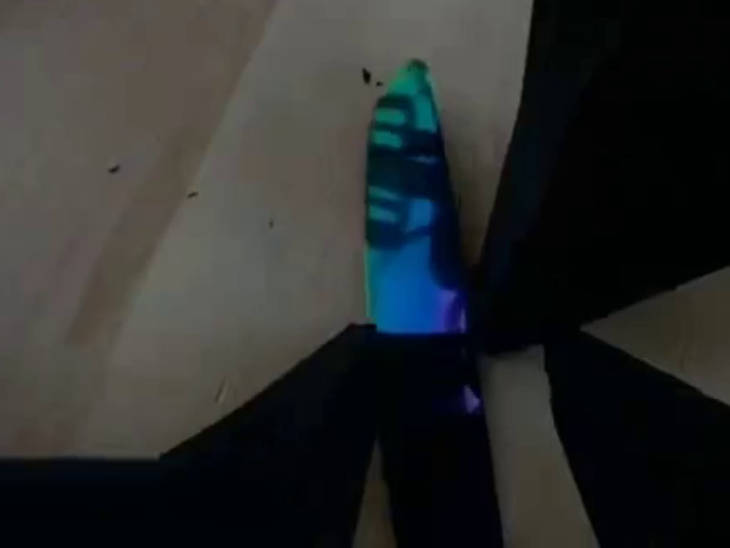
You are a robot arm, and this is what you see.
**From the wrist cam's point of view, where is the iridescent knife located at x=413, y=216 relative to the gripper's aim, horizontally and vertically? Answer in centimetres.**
0.9 centimeters to the left, 2.6 centimeters up

